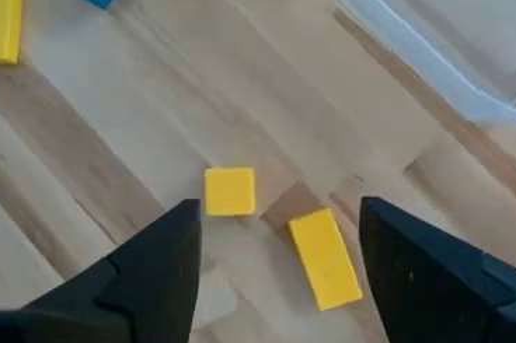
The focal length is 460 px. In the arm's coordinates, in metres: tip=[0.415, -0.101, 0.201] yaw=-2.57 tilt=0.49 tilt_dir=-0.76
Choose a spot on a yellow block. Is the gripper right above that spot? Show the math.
Yellow block: at (313, 228)
Where the gripper would land: (296, 200)
Offset right in the picture ≈ 0.010 m
Offset up in the picture ≈ -0.018 m
Picture right, in the arm's axes = (cos(yaw), sin(yaw)) = (cos(-2.57), sin(-2.57)) = (-0.841, -0.541)
Picture up, in the arm's axes = (-sin(yaw), cos(yaw)) = (0.541, -0.841)
Move = offset right · picture right + offset up · picture up = 0.010 · (-0.841, -0.541) + (-0.018) · (0.541, -0.841) = (-0.018, 0.010) m
Goal = tip + move = (0.415, -0.101) + (-0.018, 0.010) = (0.397, -0.091) m
Length of the move = √((-0.018)² + 0.010²) = 0.021 m
Lined up (within 0.02 m)? 0.021 ≥ 0.02, so no
